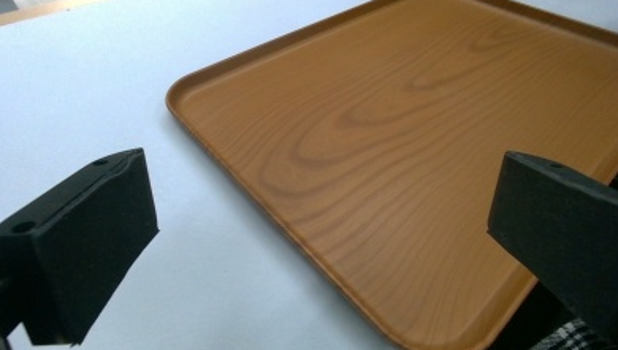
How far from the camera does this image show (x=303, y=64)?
1.008 ft

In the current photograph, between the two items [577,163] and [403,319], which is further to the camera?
[577,163]

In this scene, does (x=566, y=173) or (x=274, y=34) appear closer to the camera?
(x=566, y=173)

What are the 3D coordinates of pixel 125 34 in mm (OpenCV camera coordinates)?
(-193, -149, 352)

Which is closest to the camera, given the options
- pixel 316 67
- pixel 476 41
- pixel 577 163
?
pixel 577 163

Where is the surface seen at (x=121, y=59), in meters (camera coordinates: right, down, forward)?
(-0.179, -0.110, 0.319)

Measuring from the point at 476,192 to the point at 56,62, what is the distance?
0.37 m

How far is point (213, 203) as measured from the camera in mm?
212

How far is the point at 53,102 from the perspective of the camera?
274mm

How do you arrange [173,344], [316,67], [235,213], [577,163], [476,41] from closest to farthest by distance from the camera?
[173,344] → [235,213] → [577,163] → [316,67] → [476,41]

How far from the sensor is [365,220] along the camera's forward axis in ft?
0.66

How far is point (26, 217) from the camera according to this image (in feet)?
0.19

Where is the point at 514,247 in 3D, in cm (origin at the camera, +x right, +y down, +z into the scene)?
(5.4, 1.9, 9.2)

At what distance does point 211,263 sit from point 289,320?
52mm

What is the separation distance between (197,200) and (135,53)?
20.3 cm

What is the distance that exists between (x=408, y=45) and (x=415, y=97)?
83 mm

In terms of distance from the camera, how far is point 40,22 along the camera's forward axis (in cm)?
36.7

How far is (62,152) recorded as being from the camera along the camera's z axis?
237mm

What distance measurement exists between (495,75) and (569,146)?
0.297 ft

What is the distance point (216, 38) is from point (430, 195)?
0.26 meters

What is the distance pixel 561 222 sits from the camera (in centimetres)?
7.7

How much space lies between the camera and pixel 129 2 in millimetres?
406

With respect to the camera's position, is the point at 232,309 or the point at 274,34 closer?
the point at 232,309
